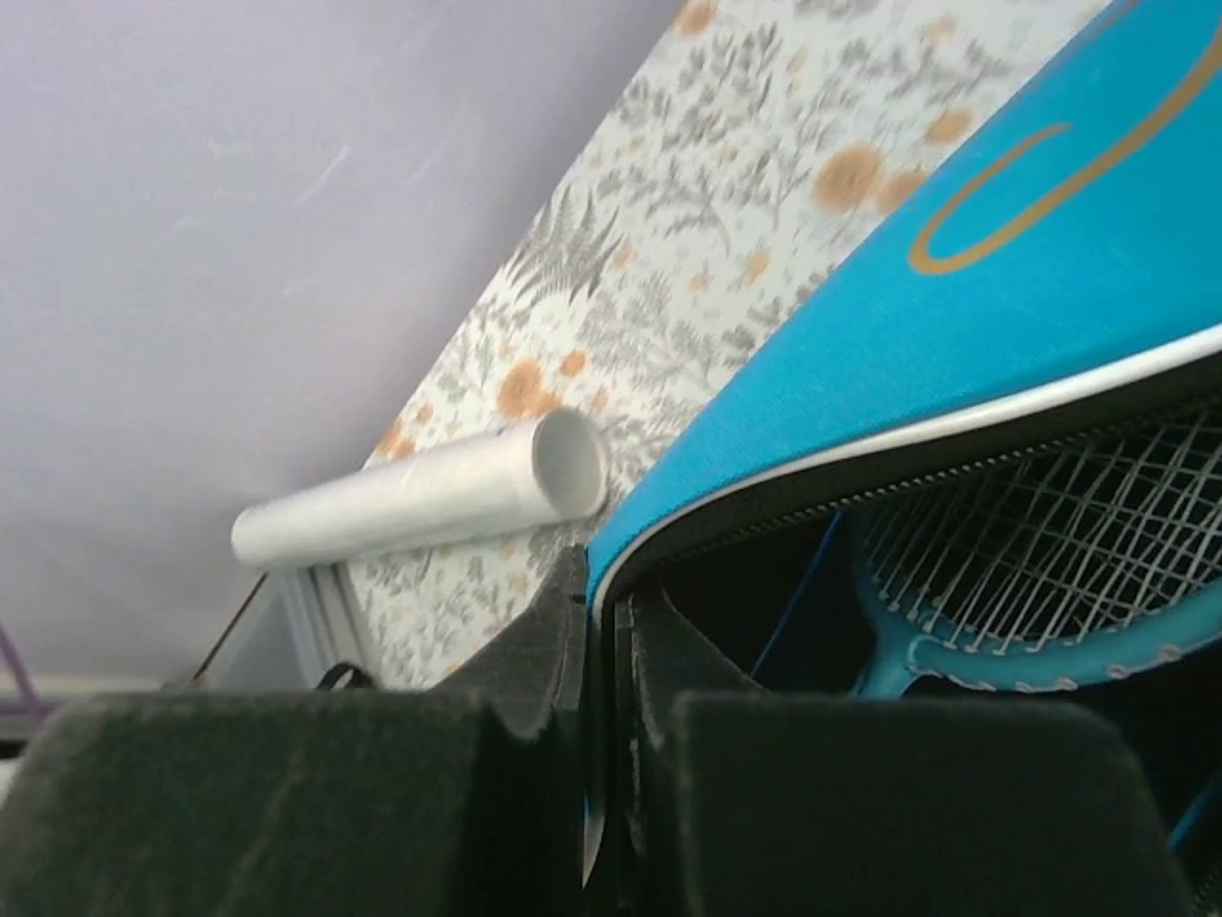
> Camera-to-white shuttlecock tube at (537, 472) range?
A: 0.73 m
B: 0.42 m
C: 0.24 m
B
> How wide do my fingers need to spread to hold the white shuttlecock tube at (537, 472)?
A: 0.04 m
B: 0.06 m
B
